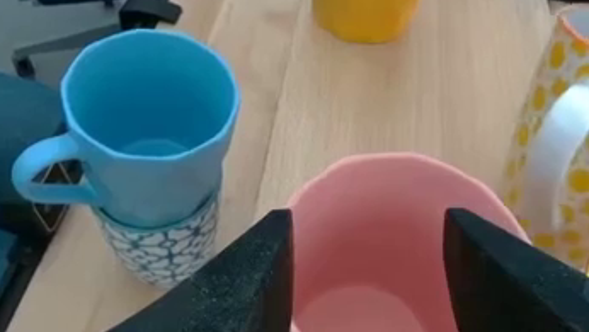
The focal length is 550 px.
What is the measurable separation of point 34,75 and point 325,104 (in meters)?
1.441

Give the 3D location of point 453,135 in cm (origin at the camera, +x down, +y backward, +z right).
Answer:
(-1.9, -33.8, 9.9)

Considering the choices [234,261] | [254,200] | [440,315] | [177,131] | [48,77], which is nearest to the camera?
[234,261]

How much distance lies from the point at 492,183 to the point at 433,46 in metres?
0.115

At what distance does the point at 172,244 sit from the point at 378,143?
0.462ft

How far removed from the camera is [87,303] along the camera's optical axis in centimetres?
40.0

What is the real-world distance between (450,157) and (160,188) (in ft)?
0.551

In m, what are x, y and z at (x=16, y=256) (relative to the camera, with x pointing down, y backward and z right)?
(0.066, -0.420, -0.206)

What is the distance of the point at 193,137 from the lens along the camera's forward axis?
0.353 metres

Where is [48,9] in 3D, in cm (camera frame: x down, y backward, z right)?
(-49.0, -172.4, -76.6)

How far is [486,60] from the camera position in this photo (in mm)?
383

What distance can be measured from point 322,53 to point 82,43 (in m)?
1.352

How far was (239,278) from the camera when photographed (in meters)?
0.075

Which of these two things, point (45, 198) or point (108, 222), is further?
point (108, 222)

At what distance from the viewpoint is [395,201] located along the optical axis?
211mm

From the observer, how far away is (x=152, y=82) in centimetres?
32.7

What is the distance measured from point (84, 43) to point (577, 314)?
1643 mm

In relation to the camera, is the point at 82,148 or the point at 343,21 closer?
the point at 82,148

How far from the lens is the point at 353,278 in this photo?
0.841 ft

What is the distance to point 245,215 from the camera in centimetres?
45.7

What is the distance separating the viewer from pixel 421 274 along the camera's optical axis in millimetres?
239

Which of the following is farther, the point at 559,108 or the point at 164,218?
the point at 164,218

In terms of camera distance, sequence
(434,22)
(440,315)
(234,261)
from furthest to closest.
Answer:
(434,22) → (440,315) → (234,261)
